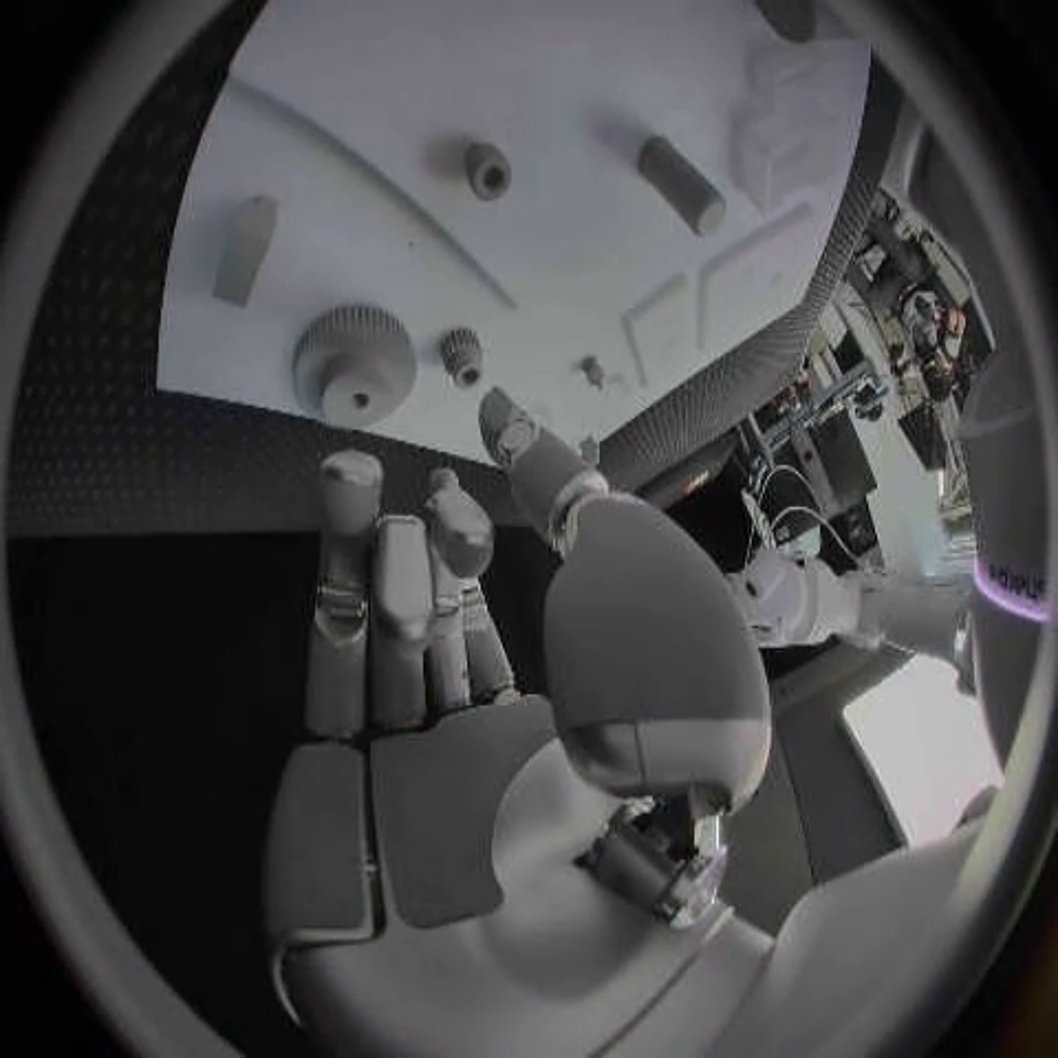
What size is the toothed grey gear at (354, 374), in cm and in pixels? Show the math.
Real size ≈ 4.9 cm
Edges: (354, 305), (354, 428)
Size in pixels = 428 − 305 = 123 px
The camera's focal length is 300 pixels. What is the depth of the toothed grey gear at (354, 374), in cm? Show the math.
Depth = focal length × real size / size in pixels = 300 × 4.9 / 123 = 12.0 cm
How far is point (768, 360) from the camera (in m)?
0.339
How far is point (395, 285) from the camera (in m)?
0.106
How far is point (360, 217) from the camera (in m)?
0.075
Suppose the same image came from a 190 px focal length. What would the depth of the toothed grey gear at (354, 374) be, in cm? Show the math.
Depth = focal length × real size / size in pixels = 190 × 4.9 / 123 = 7.6 cm
